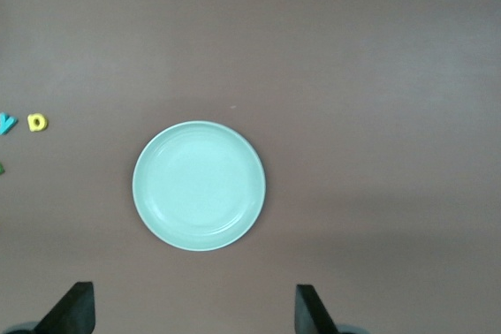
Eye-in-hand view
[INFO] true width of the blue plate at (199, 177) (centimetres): 20.0
